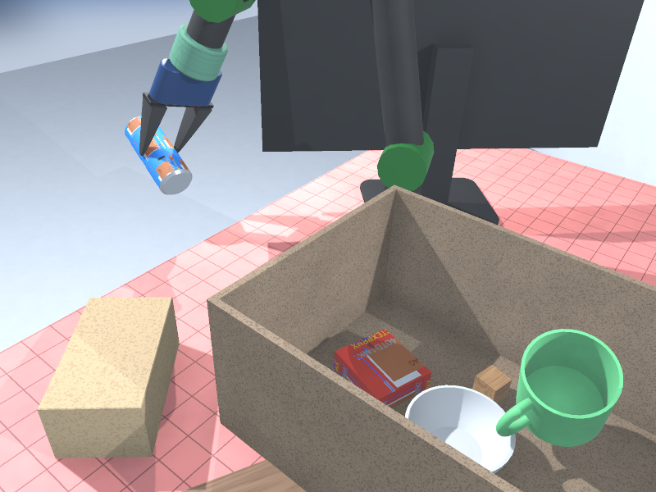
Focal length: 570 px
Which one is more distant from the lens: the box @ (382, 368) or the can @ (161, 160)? the can
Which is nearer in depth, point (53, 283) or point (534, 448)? point (534, 448)
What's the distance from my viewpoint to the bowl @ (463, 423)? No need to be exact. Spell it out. six hundred five millimetres
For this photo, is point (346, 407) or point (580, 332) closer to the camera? point (346, 407)
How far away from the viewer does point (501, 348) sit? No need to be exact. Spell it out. six hundred ninety-eight millimetres
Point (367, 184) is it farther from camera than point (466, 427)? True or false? true
